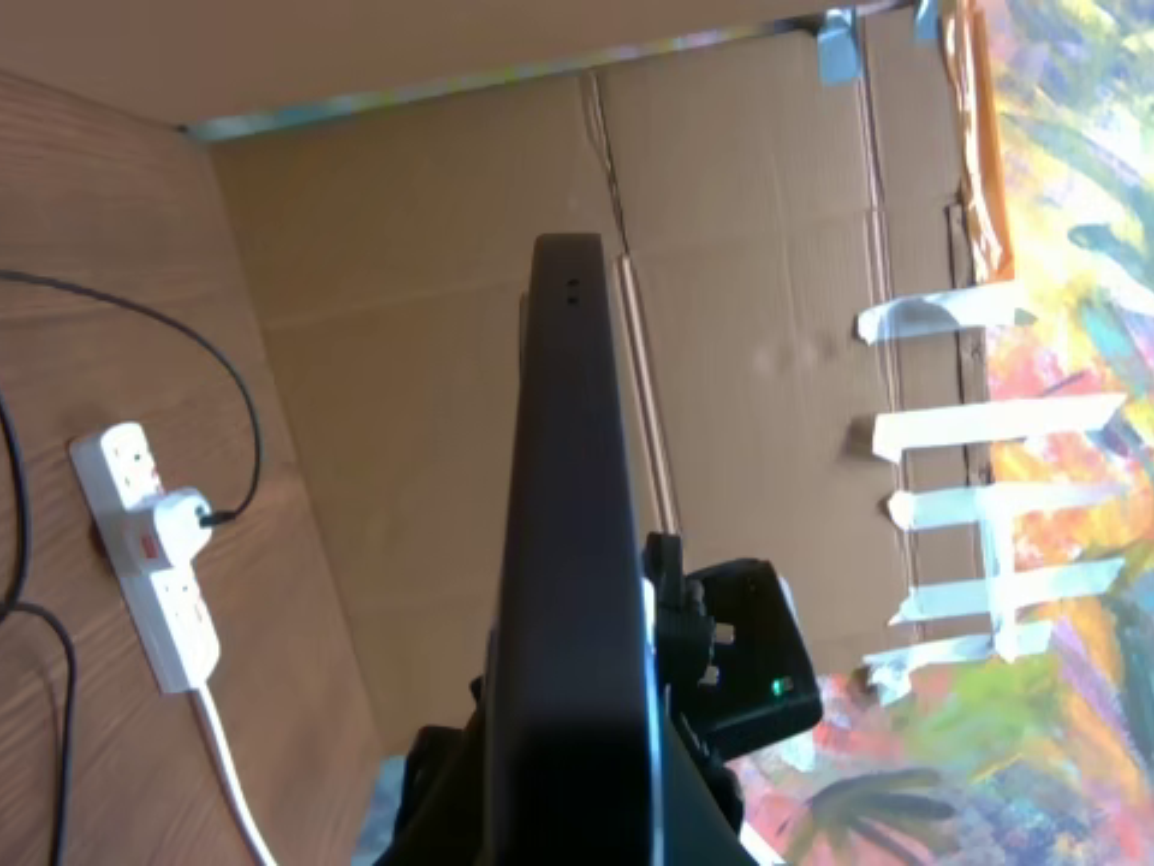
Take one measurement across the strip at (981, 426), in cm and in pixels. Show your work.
Actual span ≈ 31.3 cm
Opposite edges: (875, 439), (1113, 412)
Span in pixels = √((1113 - 875)² + (439 - 412)²) = 240 px
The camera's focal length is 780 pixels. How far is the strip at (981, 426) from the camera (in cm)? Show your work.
Depth = focal length × actual span / span in pixels = 780 × 31.3 / 240 = 101.7 cm
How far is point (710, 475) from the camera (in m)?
0.98
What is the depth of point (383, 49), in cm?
70.1
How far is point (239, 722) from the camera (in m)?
0.69
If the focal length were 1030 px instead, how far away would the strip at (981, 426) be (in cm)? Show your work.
Depth = focal length × actual span / span in pixels = 1030 × 31.3 / 240 = 134.3 cm
